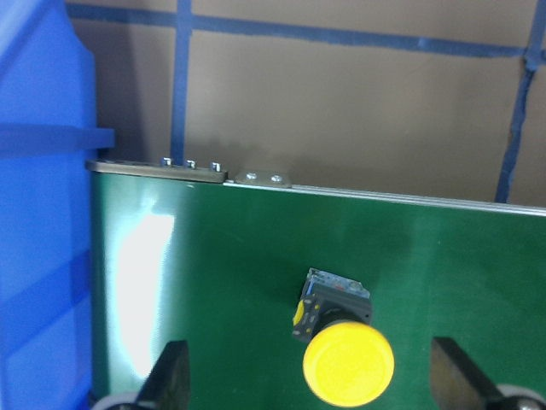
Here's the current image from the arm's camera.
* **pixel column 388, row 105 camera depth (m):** 0.286
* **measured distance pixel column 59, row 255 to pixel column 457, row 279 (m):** 0.232
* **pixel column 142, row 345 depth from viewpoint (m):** 0.244
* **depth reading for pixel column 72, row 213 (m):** 0.239
